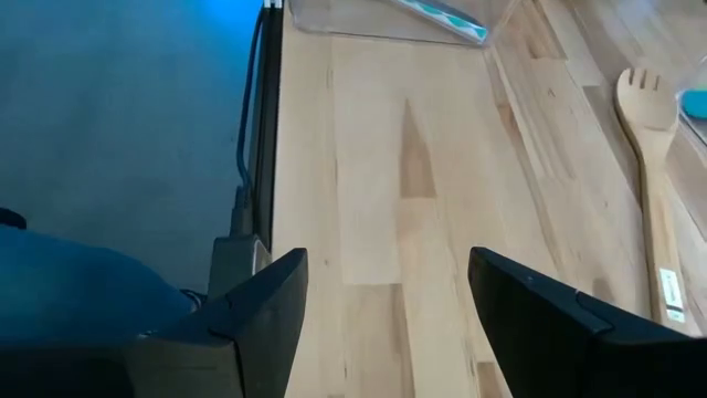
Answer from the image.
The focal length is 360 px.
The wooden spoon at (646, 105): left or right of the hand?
Right.

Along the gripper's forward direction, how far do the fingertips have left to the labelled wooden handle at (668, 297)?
127 millimeters forward.

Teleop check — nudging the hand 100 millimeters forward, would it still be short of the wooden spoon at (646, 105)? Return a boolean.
True

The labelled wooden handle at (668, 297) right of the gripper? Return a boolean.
True

